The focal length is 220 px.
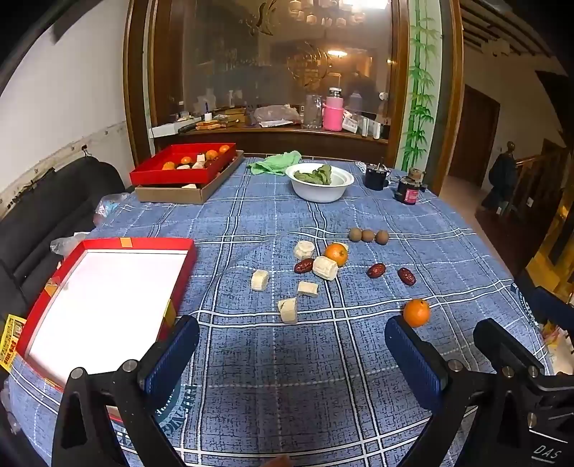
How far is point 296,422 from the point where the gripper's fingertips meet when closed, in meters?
0.115

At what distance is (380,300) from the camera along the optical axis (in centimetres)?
26.3

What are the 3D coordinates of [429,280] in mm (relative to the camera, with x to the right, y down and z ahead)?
(217, 40, 288)

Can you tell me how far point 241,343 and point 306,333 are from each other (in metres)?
0.071

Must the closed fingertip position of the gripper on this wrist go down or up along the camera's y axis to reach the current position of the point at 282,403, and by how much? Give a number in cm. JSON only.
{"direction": "down", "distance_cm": 10.0}

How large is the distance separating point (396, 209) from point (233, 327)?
0.422 meters

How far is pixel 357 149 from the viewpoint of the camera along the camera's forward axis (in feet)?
2.621

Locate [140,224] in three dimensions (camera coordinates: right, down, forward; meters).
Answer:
(-0.310, -0.063, 0.386)

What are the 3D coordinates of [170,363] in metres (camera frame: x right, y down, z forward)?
(-0.045, 0.041, 0.068)

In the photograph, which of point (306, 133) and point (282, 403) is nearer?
point (282, 403)

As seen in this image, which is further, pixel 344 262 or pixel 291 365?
pixel 344 262

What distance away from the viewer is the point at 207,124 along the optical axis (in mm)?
864

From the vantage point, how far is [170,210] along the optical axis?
431 mm

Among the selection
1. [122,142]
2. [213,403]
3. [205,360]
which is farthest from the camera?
[122,142]

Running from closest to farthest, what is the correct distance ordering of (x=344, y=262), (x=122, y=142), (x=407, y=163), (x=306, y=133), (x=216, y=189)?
(x=344, y=262), (x=216, y=189), (x=306, y=133), (x=407, y=163), (x=122, y=142)

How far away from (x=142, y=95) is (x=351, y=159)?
1359 millimetres

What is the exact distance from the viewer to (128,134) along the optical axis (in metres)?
0.978

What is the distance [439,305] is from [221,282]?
0.295 meters

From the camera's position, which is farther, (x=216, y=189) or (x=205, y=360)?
(x=216, y=189)

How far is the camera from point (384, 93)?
72.7 centimetres

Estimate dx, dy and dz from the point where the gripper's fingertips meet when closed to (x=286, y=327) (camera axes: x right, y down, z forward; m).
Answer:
(-0.002, 0.045, 0.104)

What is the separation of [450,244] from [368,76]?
0.851 metres

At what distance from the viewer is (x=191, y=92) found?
93.6 cm

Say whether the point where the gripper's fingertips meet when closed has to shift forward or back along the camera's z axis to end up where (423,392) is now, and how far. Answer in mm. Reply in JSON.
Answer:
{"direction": "back", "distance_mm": 69}

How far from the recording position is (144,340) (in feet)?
0.649

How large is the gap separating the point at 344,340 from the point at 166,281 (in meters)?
0.240

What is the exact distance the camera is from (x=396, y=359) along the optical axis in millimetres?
89
